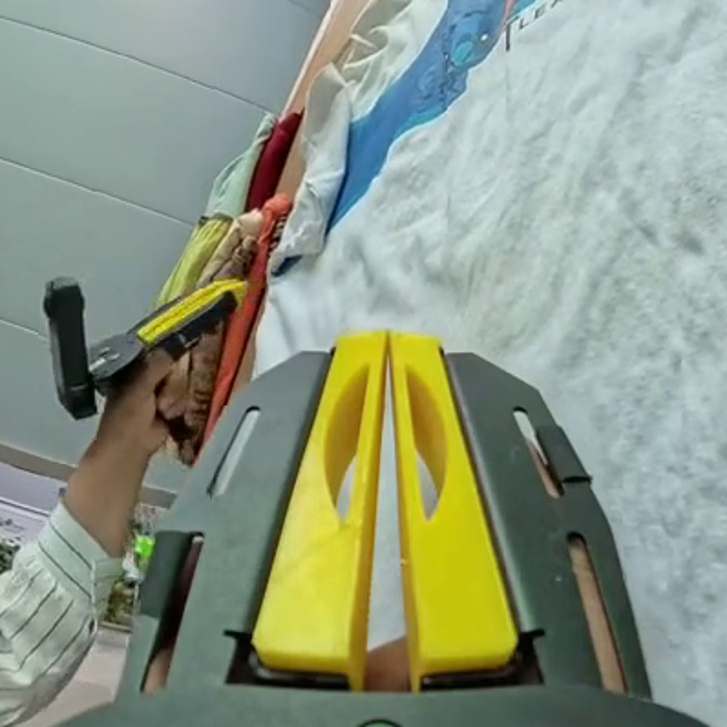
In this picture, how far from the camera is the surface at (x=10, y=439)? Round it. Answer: 187 cm from the camera.
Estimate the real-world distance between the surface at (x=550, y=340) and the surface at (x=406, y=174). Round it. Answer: ~20 cm
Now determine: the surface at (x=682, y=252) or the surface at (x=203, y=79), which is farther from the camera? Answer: The surface at (x=203, y=79), I'd say.
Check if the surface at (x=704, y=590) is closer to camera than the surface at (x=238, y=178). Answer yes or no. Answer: yes
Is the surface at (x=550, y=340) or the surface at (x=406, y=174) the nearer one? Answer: The surface at (x=550, y=340), I think.
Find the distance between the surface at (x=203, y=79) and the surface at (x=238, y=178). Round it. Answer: Straight line: 120 cm.
